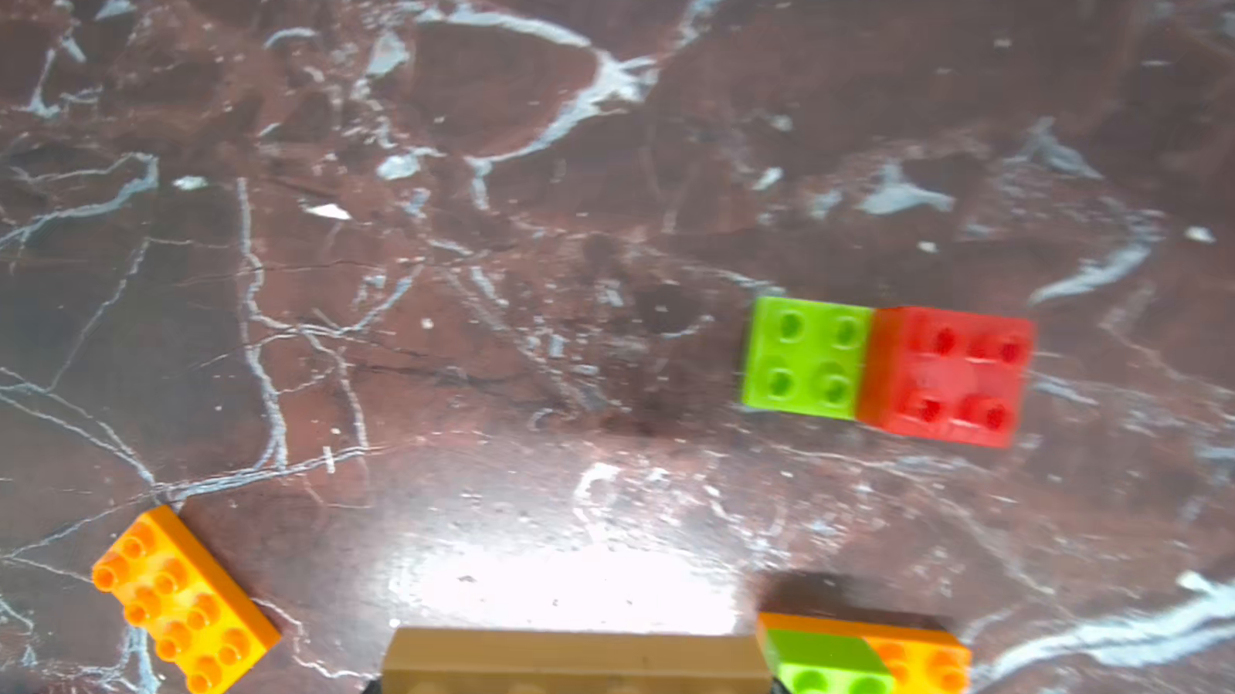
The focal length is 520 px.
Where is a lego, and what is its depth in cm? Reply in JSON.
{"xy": [183, 600], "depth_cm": 18.7}
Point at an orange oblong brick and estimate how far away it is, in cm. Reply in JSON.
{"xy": [924, 658], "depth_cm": 16.7}
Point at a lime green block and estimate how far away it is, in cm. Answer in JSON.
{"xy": [806, 349], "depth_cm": 15.6}
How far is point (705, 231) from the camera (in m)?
0.165
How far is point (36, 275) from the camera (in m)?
0.187
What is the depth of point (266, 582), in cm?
19.5
